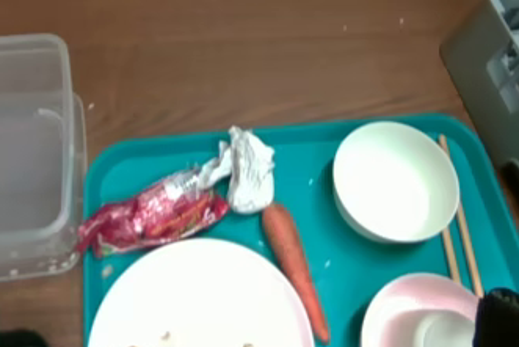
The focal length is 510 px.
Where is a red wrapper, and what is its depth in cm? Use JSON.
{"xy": [173, 211], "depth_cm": 47.3}
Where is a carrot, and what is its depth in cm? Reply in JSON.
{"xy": [276, 220], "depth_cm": 46.9}
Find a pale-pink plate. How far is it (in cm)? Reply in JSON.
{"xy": [424, 291], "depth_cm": 43.9}
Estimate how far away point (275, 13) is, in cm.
62.1
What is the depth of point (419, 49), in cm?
61.3
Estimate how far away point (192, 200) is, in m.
0.48
